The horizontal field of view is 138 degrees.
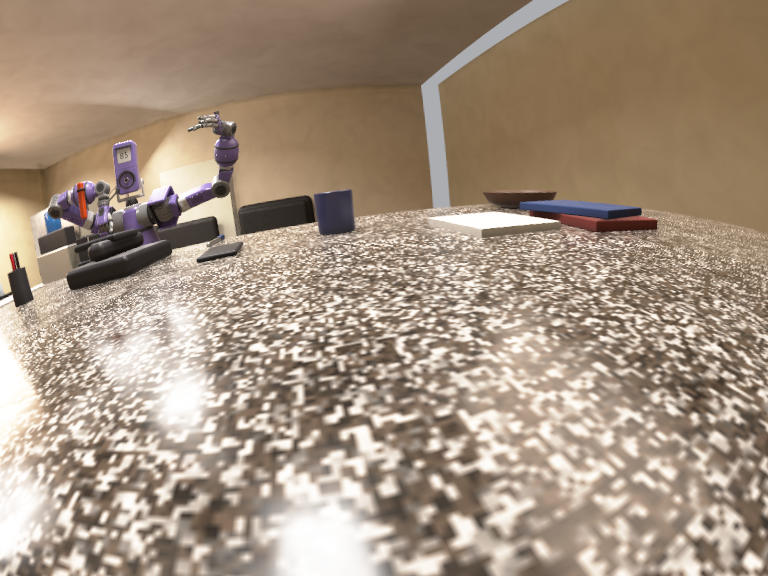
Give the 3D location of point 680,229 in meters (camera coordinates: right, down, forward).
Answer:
(0.660, -0.130, 0.484)

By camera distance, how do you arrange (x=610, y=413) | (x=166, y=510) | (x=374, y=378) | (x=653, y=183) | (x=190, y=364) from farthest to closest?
1. (x=653, y=183)
2. (x=190, y=364)
3. (x=374, y=378)
4. (x=610, y=413)
5. (x=166, y=510)

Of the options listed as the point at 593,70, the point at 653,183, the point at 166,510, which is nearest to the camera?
the point at 166,510

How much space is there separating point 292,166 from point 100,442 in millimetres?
5175

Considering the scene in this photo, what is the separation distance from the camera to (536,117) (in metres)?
2.88

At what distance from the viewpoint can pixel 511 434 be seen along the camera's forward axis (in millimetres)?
105

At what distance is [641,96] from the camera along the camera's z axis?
1.58 metres

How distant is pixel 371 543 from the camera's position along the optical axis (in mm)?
70

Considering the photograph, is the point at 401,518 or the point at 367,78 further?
the point at 367,78

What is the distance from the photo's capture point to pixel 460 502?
0.265 ft

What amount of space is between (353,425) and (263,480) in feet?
0.14

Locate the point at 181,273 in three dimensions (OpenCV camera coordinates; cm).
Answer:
(-36.3, -2.6, 49.3)

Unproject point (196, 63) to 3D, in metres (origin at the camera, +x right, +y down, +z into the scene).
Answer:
(-2.095, -2.508, 2.505)

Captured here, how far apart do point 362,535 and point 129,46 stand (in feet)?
11.81

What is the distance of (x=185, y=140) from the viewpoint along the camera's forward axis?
4098 mm

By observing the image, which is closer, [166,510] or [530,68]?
[166,510]

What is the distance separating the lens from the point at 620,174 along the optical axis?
2055 millimetres

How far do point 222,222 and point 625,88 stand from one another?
538.4 cm

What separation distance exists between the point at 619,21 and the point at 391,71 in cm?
330.8

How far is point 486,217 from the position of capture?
0.63 metres

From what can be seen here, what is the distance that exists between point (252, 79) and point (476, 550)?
482.3cm

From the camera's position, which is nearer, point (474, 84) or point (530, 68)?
point (530, 68)

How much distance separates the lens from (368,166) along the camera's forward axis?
4.97 metres
